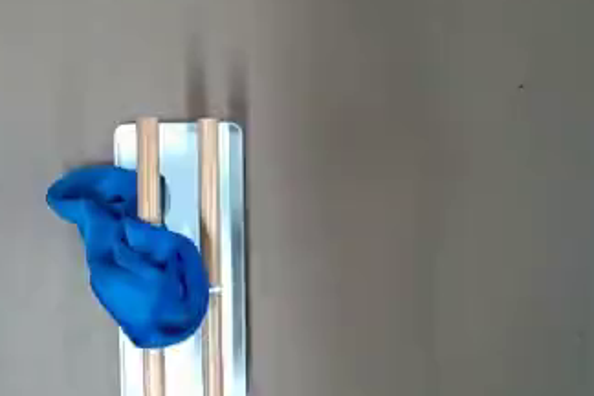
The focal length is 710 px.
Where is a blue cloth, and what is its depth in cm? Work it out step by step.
Pixel: (151, 281)
Edges: (91, 284), (163, 227)
Span in pixels = sqrt((163 - 91)^2 + (284 - 227)^2) = 92 px
Actual span ≈ 6.1 cm
Distance from the camera = focal length * actual span / span in pixels = 710 * 6.1 / 92 = 47.1 cm
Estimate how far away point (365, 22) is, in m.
0.596
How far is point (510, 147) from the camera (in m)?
0.607
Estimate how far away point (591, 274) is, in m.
0.616
